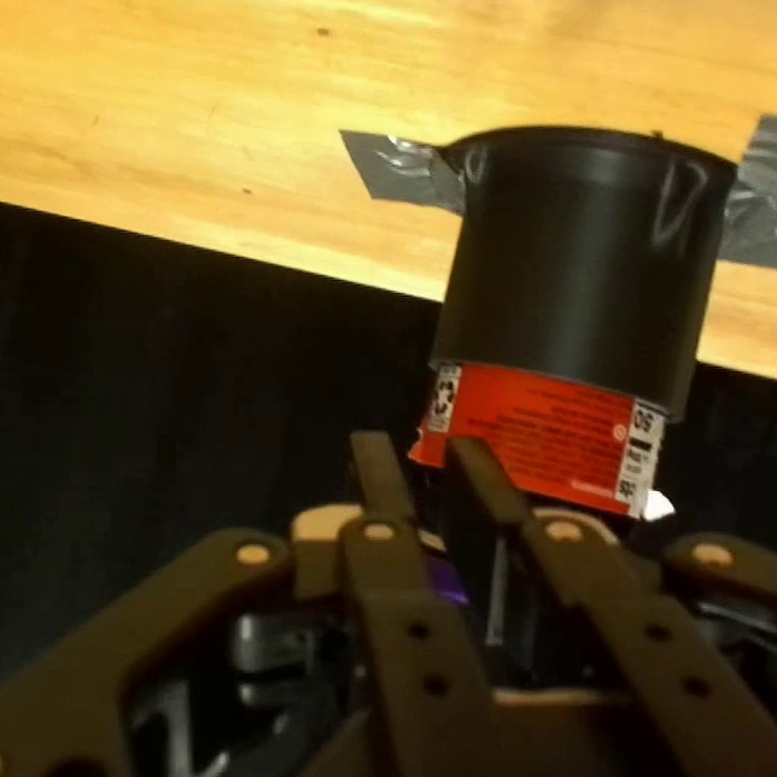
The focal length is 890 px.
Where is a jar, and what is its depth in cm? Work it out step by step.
Location: (543, 437)
Endpoints: (429, 406), (655, 463)
Apparent size = √((655 - 429)² + (463 - 406)²) = 233 px
Actual size ≈ 6.8 cm
Depth = focal length · actual size / apparent size = 890 · 6.8 / 233 = 26.0 cm
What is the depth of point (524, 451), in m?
0.255
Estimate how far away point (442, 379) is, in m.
0.282
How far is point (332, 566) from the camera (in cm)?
12.3
